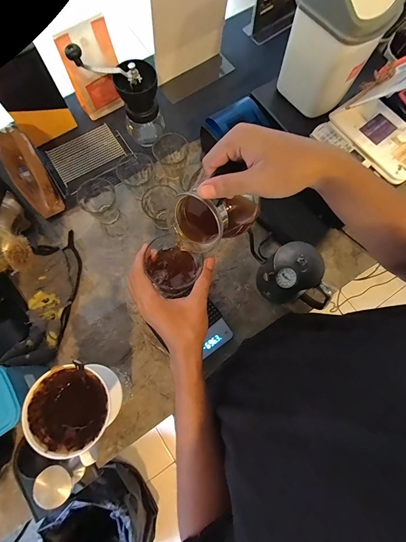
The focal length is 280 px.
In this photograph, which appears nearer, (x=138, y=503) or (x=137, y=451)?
(x=138, y=503)

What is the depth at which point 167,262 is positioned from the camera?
40.0 cm

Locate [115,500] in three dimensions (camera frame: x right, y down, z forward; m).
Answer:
(-0.320, 0.839, 1.016)

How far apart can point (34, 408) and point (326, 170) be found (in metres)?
0.465

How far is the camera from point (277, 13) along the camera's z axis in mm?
757

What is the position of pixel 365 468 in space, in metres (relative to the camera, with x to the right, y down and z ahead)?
(0.095, 0.116, 0.162)

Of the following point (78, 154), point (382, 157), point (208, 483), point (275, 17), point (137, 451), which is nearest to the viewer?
point (208, 483)

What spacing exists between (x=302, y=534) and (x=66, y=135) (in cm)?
82.9

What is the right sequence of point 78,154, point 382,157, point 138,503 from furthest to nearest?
point 138,503 → point 78,154 → point 382,157

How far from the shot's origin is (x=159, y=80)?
2.313 feet

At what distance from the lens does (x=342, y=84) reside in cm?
53.0

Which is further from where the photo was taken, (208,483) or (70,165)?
(70,165)

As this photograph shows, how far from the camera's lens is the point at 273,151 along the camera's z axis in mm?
264

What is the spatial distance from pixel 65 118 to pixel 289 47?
0.517 meters

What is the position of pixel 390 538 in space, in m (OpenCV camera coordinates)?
(0.091, 0.130, 0.135)

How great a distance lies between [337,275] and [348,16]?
45.3cm

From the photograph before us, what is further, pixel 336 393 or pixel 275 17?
pixel 275 17

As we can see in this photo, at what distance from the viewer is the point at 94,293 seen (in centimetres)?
60.0

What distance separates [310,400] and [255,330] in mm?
364

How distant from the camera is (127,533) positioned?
3.228 feet

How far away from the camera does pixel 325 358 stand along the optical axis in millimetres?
259

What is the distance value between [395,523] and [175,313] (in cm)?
25.9

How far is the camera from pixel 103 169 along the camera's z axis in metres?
0.641
